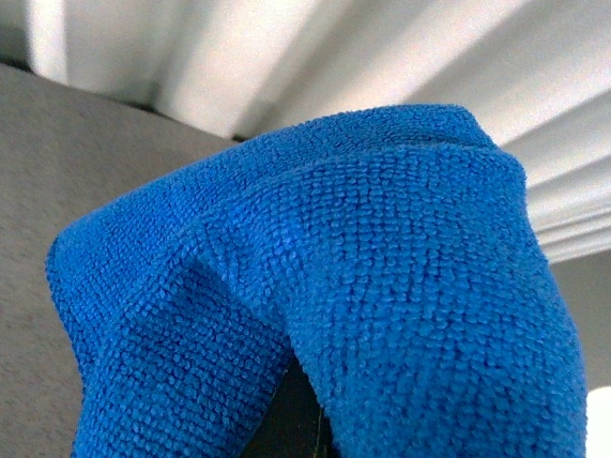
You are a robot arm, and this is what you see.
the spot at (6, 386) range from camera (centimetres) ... 37
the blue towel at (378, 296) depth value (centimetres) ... 7
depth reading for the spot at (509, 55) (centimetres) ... 48
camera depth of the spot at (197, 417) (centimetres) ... 8
